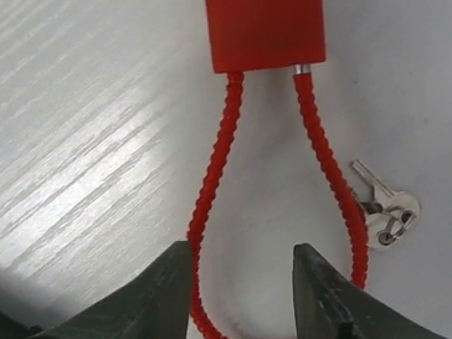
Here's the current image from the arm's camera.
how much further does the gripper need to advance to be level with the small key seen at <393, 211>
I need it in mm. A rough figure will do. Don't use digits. twenty-two millimetres
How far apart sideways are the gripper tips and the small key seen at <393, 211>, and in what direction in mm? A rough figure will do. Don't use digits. fifty-two millimetres to the right
